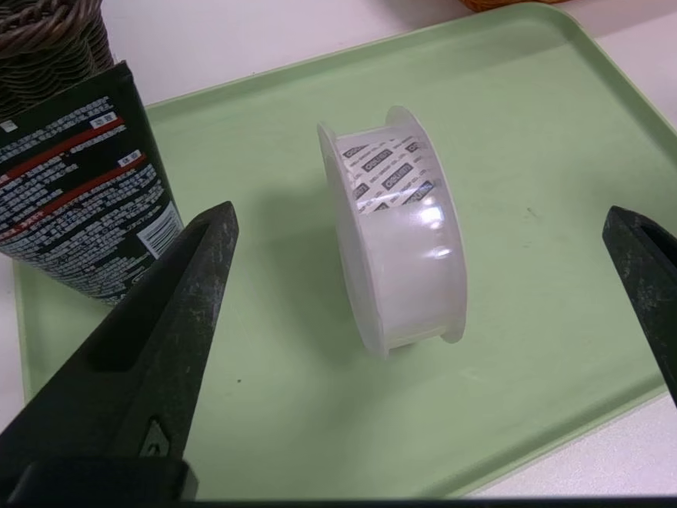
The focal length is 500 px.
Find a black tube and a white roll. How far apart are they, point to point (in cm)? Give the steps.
Black tube: at (53, 200), depth ≈ 17.3 cm
White roll: at (396, 238), depth ≈ 17.1 cm
Gap in the image plane ≈ 12.1 cm
Depth gap = 17.3 − 17.1 = 0.2 cm
Straight-line distance = √(gap in the image plane² + depth gap²) = √(12.1² + 0.2²) = 12.1 cm
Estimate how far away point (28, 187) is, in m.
0.17
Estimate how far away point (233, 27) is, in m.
0.36
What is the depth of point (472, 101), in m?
0.33
